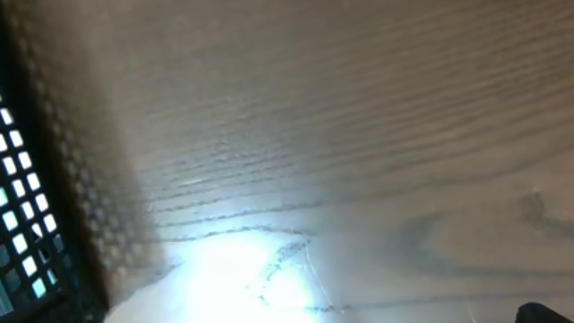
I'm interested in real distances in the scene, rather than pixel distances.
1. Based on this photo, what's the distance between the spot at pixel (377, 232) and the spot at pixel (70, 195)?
18.3 cm.
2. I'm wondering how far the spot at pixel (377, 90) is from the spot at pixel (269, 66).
6.0 cm.
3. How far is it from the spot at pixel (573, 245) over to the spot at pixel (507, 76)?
10.9 cm.
